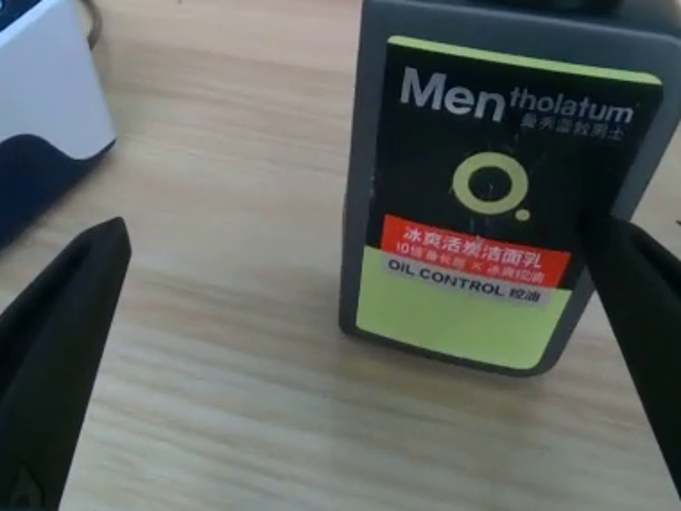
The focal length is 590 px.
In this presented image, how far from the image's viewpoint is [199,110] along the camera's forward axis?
27.4cm

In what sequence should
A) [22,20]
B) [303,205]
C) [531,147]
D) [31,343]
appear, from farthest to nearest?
[303,205] > [22,20] > [531,147] > [31,343]

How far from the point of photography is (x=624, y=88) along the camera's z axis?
4.53 inches

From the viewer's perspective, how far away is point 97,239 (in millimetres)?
110

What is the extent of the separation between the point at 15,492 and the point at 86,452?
0.100 metres

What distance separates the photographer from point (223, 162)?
248 millimetres

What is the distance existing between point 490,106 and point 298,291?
0.103 meters

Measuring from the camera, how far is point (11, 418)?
2.83 inches

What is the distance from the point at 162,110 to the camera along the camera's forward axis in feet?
0.896

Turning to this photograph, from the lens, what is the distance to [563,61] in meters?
0.115

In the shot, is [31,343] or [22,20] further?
[22,20]

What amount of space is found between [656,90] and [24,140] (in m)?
0.176

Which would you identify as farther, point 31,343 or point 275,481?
point 275,481

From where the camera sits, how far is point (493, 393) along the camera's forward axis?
7.11 inches

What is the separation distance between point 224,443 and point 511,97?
0.121m

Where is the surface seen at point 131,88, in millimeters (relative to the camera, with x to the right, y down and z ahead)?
(-104, -82, 285)

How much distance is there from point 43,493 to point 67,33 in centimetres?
15.8

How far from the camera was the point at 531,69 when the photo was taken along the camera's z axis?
0.384ft

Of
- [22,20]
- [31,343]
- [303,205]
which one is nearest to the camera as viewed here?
[31,343]

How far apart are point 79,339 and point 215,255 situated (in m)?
0.120

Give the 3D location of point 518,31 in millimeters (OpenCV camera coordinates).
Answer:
(34, -43, 114)

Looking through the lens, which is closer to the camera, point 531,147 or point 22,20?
point 531,147

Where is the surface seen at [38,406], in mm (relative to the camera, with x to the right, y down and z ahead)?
(-42, 21, 79)
